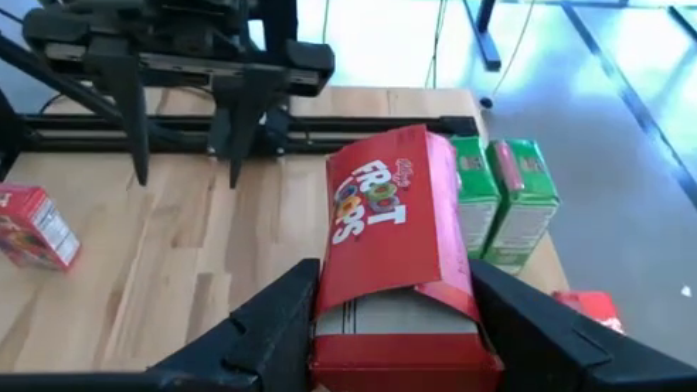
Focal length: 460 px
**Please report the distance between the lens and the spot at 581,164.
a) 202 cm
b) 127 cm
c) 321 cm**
a

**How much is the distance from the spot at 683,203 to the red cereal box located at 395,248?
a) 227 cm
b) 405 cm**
a

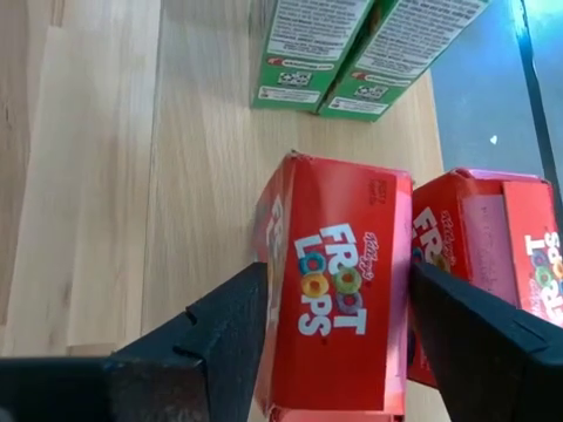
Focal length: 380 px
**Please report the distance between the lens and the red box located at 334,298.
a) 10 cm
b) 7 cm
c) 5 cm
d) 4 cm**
a

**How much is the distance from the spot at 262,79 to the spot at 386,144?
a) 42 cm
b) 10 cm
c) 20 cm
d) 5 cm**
b

